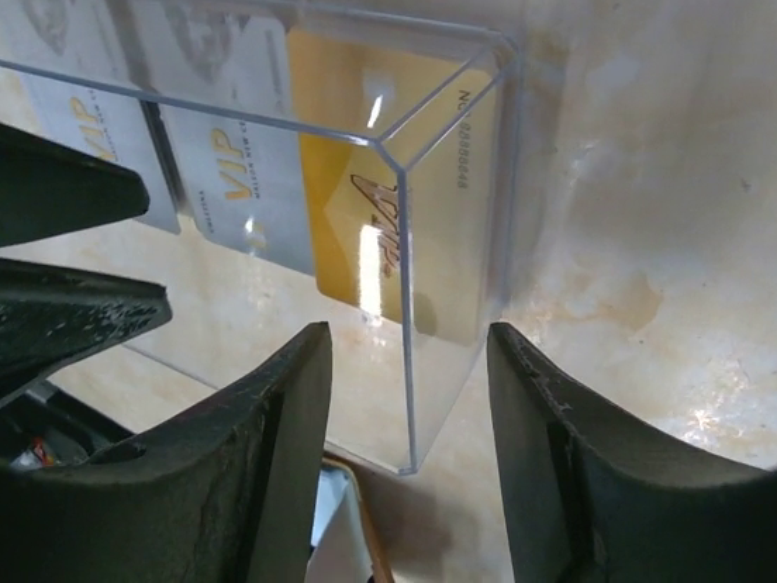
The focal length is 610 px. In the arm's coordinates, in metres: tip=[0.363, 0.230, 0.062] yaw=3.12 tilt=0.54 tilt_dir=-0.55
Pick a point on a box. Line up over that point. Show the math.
Box: pixel (307, 118)
Where the gripper would land: (465, 261)
Error right in the picture ≈ -0.044 m
Error up in the picture ≈ 0.038 m
Picture right, in the arm's axes = (cos(yaw), sin(yaw)) = (cos(3.12), sin(3.12)) = (-1.000, 0.022)
Picture up, in the arm's axes = (-sin(yaw), cos(yaw)) = (-0.022, -1.000)
Move = error right * picture right + error up * picture up = -0.044 * (-1.000, 0.022) + 0.038 * (-0.022, -1.000) = (0.043, -0.039) m
New position = tip + move = (0.363, 0.230) + (0.043, -0.039) = (0.406, 0.191) m
Length of the move = sqrt(0.043^2 + (-0.039)^2) = 0.058 m
Already lined up (within 0.02 m)? 0.058 >= 0.02, so no
